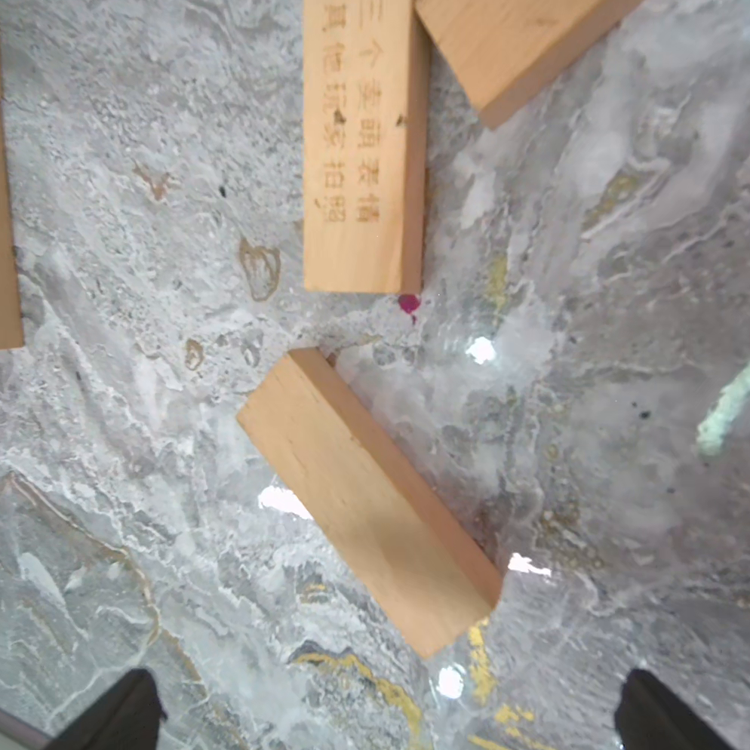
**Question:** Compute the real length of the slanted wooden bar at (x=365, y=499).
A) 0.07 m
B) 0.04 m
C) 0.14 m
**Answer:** A)

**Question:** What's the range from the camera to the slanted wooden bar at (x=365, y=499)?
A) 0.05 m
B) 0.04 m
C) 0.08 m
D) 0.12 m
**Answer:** D)

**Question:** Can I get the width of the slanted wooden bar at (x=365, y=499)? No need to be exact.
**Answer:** 0.03 m.

